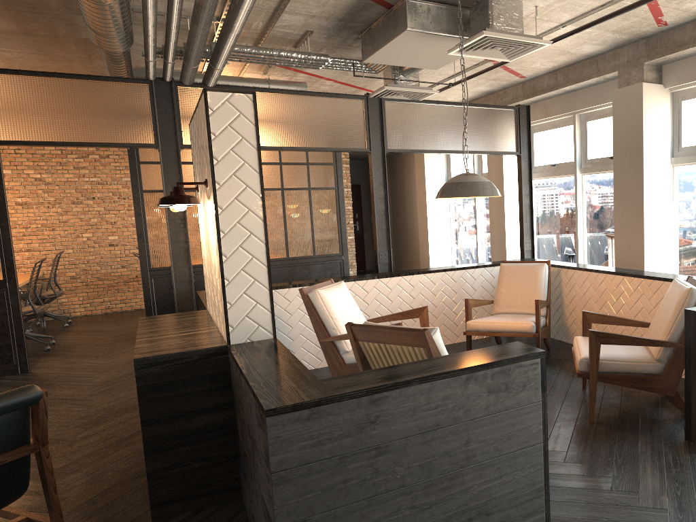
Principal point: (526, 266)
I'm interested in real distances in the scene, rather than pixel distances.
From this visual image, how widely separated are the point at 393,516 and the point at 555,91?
19.3 ft

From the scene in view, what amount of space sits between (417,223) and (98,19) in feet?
27.0

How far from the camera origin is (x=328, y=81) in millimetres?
7118

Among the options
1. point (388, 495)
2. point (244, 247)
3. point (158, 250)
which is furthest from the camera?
point (158, 250)

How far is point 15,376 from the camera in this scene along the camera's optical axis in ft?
18.0

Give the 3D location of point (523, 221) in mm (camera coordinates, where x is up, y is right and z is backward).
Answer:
(587, -58, -7415)

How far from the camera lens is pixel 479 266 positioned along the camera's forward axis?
20.6ft

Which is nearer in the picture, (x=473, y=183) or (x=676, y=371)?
(x=676, y=371)

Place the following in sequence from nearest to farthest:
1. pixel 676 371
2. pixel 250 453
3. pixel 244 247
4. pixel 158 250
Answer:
pixel 250 453 < pixel 244 247 < pixel 676 371 < pixel 158 250

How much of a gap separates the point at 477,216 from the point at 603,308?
474 cm

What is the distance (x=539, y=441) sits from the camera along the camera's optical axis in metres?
2.60

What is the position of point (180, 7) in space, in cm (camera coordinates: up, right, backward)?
(154, -206, -336)

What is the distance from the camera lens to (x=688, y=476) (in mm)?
3048

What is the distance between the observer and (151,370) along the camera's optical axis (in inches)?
108

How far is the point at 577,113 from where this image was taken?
7256mm

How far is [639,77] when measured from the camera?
230 inches

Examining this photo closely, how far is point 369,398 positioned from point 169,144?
4441 millimetres

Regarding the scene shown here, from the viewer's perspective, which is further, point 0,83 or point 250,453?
point 0,83

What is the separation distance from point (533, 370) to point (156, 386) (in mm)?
1855

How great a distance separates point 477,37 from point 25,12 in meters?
3.54

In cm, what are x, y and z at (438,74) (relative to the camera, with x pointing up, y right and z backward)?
(236, -109, -693)

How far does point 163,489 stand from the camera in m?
2.81
